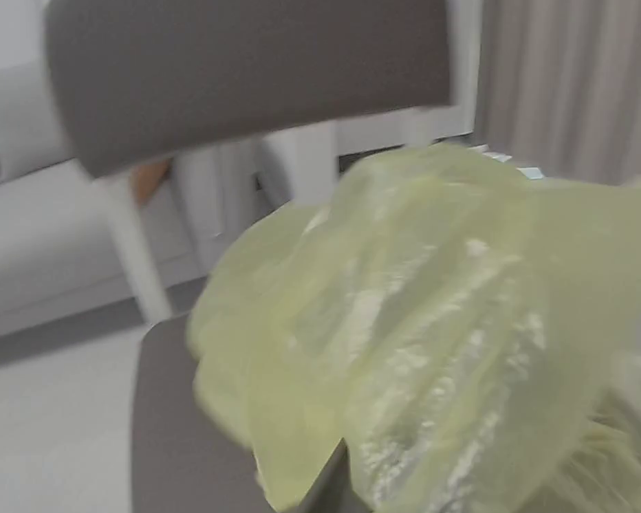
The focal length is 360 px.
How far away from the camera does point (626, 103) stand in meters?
0.984

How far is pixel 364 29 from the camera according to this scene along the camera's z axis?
0.287m

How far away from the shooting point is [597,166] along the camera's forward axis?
1.195 meters

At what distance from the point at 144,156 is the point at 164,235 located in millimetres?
585

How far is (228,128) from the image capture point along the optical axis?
11.88 inches

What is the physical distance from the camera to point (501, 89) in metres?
1.588

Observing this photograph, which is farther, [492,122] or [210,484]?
[492,122]

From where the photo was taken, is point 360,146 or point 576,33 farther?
point 360,146

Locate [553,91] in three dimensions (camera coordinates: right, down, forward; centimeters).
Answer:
(102.6, -74.2, 127.9)

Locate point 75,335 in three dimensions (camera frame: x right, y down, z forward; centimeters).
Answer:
(-77.2, 24.9, 100.6)

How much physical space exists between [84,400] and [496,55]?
2.200m

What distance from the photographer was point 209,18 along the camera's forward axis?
0.253 meters

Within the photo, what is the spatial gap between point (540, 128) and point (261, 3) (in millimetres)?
1638

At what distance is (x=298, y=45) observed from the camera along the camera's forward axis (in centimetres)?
28.1

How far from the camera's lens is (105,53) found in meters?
0.241

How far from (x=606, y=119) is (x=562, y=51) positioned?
364 mm

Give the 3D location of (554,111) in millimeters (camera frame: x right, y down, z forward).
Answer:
(1044, -660, 1315)

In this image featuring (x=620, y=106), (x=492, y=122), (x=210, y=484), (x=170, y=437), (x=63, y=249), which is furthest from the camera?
(x=492, y=122)

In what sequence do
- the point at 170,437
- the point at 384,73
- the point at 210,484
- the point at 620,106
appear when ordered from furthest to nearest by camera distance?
the point at 620,106, the point at 384,73, the point at 170,437, the point at 210,484

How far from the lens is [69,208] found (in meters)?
0.780

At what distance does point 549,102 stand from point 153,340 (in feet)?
5.699

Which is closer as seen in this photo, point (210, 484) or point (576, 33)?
point (210, 484)

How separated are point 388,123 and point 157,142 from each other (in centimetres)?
153.6
